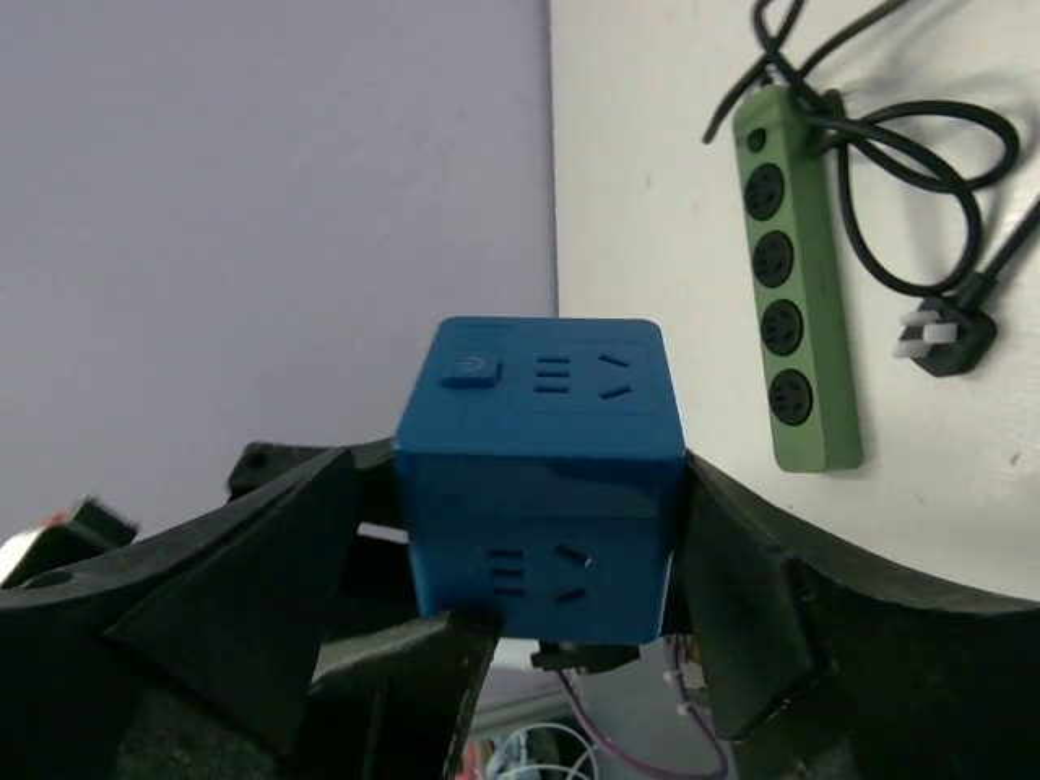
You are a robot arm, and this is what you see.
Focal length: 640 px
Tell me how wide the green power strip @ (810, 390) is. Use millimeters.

roughly 51 mm

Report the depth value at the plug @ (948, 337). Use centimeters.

31.2 cm from the camera.

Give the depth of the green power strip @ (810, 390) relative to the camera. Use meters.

The green power strip @ (810, 390) sits about 0.389 m away.

